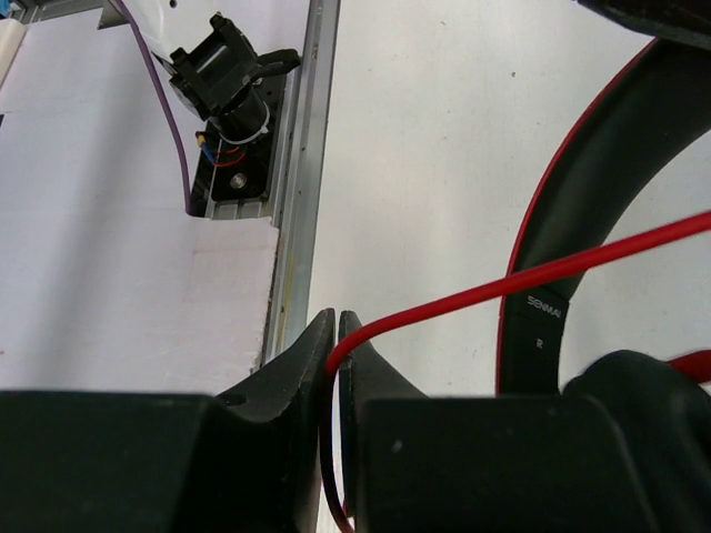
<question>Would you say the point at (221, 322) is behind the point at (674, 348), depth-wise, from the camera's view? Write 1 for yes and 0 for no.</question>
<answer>1</answer>
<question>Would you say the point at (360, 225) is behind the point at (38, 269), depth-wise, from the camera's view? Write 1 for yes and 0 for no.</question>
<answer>0</answer>
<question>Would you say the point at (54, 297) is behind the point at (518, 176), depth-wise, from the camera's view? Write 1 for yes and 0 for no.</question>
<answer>1</answer>
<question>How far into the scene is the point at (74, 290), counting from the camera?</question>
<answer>Roughly 20.2 inches from the viewpoint.</answer>
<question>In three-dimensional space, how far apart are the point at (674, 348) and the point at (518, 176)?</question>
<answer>Looks like 7.8 inches.</answer>
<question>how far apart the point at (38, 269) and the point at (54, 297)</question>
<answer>Roughly 2.2 inches in a straight line.</answer>
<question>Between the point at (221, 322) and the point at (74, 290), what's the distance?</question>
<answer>Just about 8.3 inches.</answer>
